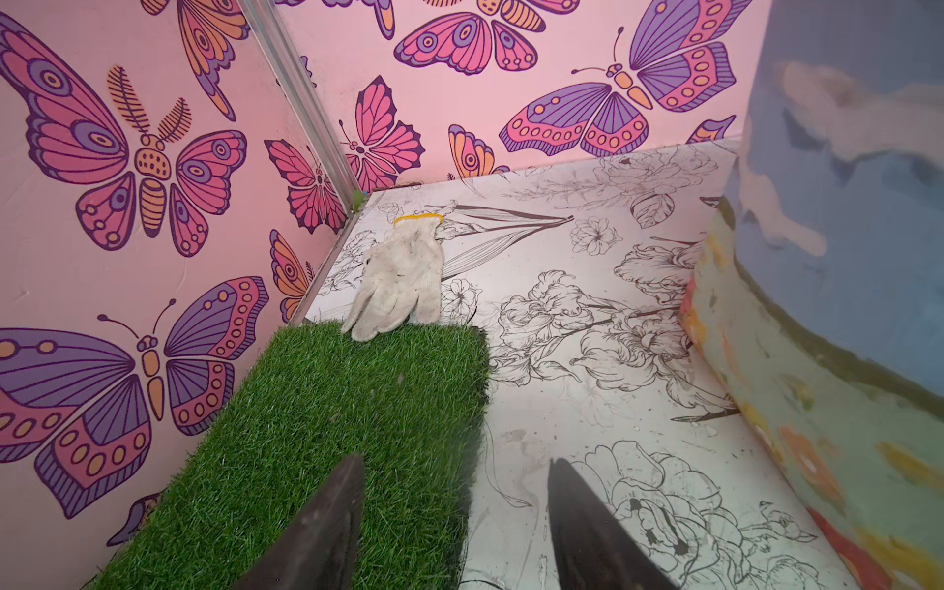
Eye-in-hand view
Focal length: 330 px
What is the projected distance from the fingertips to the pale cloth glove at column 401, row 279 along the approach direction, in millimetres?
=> ~322 millimetres
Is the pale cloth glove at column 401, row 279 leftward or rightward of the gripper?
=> left
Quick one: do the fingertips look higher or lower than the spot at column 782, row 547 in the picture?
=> higher
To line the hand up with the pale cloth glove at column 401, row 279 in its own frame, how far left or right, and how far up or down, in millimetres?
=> 71 millimetres left and 94 millimetres down
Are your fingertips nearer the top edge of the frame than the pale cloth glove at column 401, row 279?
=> no
